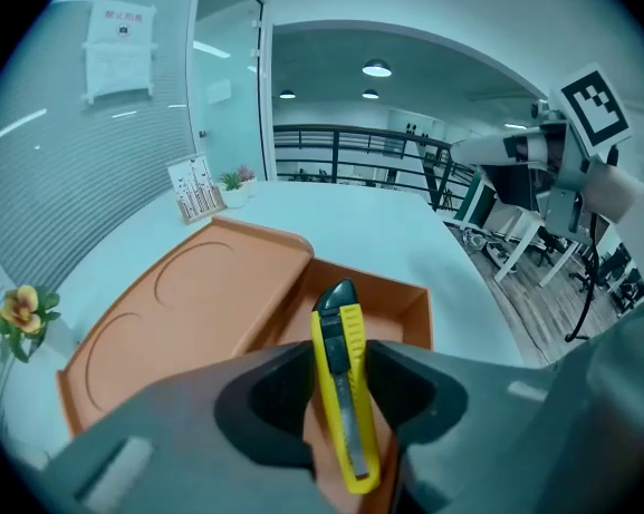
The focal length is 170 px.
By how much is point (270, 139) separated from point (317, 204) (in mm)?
1673

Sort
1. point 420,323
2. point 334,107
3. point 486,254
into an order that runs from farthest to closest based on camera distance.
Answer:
point 334,107
point 486,254
point 420,323

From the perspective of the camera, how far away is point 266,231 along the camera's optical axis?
0.531ft

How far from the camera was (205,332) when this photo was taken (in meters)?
0.10

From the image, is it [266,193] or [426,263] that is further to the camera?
[266,193]

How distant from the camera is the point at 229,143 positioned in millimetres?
1505

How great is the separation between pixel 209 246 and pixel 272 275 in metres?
0.09

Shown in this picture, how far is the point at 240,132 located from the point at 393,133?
1587mm

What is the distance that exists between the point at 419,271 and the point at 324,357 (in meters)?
0.20

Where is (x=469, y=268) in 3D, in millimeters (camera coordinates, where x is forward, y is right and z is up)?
(225, 249, -18)

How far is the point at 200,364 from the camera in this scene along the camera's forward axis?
0.08 meters

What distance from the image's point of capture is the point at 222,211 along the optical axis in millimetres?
373

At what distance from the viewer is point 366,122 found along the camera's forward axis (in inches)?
189.42

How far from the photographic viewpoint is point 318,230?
0.991 ft

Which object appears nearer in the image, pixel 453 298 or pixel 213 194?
pixel 453 298

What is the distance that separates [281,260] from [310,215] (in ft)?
0.72

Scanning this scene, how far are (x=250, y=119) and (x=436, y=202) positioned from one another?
2.31m

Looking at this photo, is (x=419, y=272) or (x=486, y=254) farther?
(x=486, y=254)

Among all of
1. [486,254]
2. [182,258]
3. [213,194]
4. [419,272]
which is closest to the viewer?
[182,258]

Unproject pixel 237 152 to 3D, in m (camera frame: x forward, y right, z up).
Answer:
(1.565, -0.926, 1.122)

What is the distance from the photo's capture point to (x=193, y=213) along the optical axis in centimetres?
33.7

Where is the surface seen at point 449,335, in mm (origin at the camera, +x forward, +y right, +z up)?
(146, 139, -87)

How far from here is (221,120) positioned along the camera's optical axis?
1.35 metres
